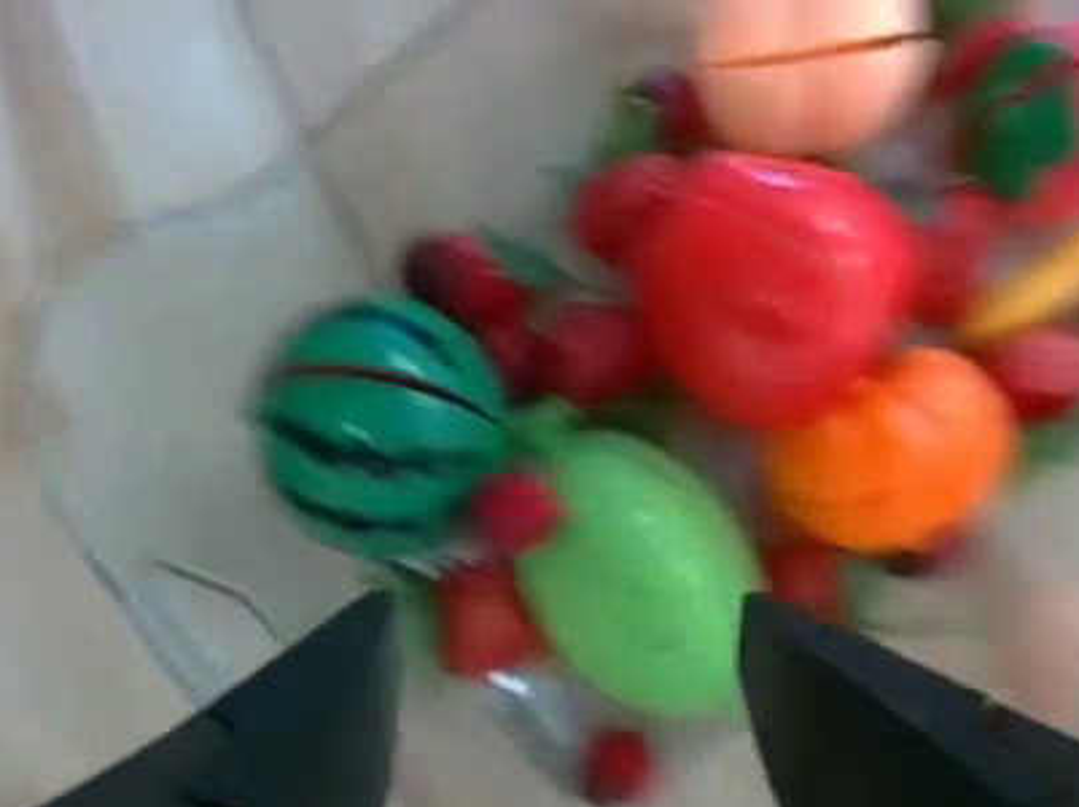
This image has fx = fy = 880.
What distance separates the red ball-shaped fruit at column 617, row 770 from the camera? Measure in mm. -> 223 mm
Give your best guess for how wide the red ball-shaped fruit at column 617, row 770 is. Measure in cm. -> 1.9 cm
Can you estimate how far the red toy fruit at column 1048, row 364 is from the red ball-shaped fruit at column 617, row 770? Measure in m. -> 0.143 m
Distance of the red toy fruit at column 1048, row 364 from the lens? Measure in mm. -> 207 mm
